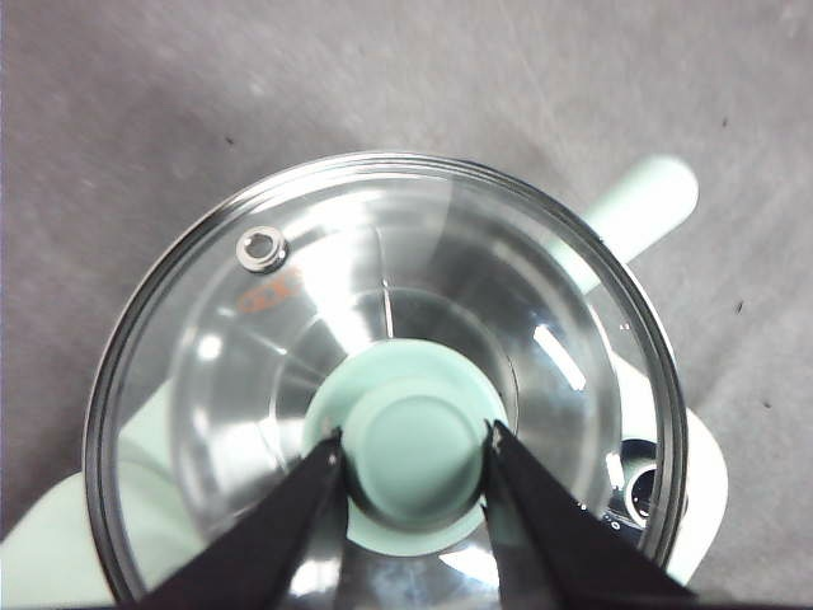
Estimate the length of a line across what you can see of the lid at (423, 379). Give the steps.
True size ≈ 15.2 cm
Endpoints: (98, 379), (675, 379)
Size in pixels = 675 - 98 = 577 px
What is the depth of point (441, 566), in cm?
16.8
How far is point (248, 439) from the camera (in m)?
0.173
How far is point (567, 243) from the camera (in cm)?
16.7
